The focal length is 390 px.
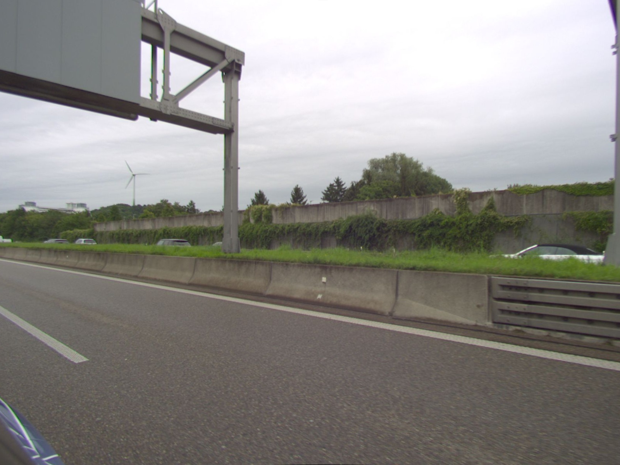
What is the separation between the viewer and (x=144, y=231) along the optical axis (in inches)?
3182

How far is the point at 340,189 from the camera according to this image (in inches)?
2697

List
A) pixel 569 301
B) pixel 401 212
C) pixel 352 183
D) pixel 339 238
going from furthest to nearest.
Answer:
pixel 352 183, pixel 339 238, pixel 401 212, pixel 569 301

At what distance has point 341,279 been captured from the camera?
25.6ft

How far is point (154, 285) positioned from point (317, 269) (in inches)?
242

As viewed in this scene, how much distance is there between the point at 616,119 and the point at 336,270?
18.2ft

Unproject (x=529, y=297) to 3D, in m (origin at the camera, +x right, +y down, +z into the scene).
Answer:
(1.51, 0.43, 2.59)

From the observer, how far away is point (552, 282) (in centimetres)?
247

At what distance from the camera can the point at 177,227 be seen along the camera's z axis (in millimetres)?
72442

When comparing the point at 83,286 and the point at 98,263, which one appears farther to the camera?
the point at 98,263

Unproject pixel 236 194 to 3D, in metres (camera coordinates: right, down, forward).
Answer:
(-2.58, -1.30, 13.74)

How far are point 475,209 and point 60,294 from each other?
33164mm

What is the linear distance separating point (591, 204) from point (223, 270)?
31.1 m

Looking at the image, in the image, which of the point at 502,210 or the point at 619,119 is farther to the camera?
the point at 502,210

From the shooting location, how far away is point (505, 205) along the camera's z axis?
3349 centimetres

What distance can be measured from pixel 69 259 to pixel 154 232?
60228 mm

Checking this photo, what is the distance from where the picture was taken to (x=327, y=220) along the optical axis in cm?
4707

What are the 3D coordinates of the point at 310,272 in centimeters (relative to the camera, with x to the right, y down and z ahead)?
(1, 86, 845)

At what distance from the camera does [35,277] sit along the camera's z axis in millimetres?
15414

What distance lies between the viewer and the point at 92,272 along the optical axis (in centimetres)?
1699

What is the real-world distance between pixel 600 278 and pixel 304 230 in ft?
150

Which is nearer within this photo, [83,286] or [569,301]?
[569,301]

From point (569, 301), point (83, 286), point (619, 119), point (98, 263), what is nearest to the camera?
point (569, 301)
